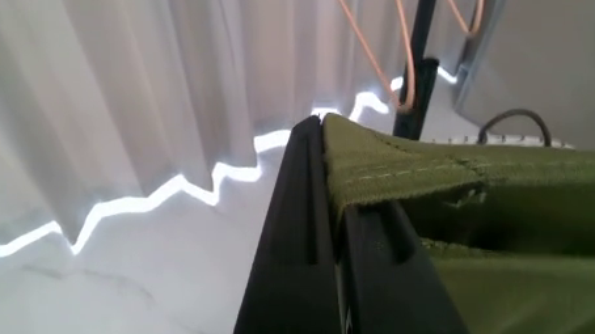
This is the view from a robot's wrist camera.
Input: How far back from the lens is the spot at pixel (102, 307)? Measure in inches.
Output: The camera is 43.3 in from the spot at pixel (102, 307).
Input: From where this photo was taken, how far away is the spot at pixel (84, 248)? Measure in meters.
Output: Depth: 1.211 m.
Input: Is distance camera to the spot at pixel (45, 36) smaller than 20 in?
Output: No
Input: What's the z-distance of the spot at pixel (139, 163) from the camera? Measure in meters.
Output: Approximately 1.219 m.
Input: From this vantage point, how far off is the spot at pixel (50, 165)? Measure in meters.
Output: 1.060 m.
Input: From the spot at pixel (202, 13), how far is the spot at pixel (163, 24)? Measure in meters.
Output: Estimated: 0.105 m.
